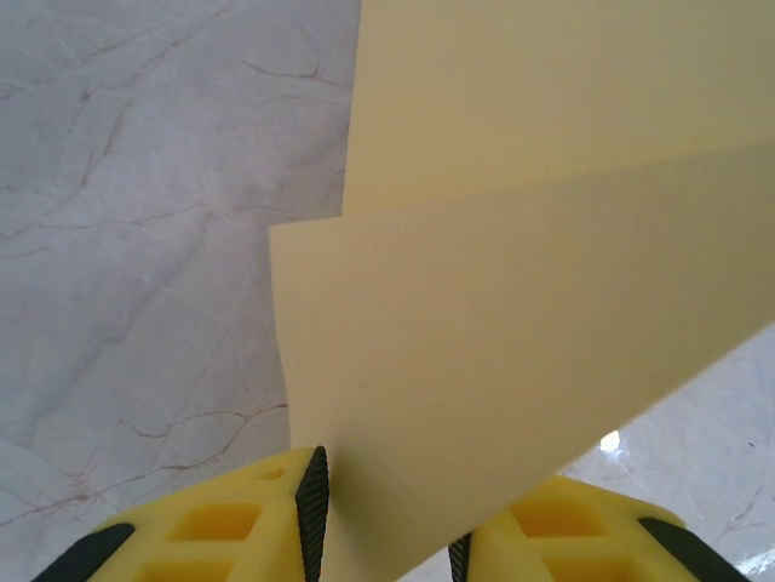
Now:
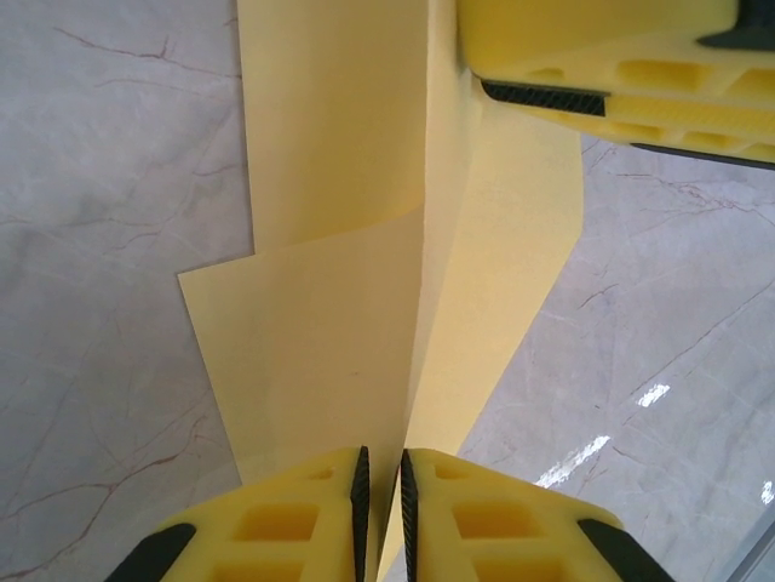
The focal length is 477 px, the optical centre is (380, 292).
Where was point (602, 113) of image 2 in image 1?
moved
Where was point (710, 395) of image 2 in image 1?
out of view
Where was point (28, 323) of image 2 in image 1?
[202, 281]
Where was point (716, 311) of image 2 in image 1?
out of view
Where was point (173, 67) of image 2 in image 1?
[321, 84]
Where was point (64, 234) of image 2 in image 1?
[232, 216]
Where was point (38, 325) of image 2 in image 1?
[208, 283]
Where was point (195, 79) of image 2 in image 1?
[338, 93]
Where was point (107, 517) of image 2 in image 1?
[241, 441]
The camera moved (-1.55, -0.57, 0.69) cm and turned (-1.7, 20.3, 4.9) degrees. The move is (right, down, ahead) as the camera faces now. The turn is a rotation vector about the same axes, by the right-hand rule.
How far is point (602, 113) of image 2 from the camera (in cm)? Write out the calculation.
In image 1: it moved, so can't triangulate
Depth by eye ≈ 8.0 cm
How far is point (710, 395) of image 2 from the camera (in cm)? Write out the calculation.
In image 1: out of view, so can't triangulate
Depth by eye ≈ 18.0 cm
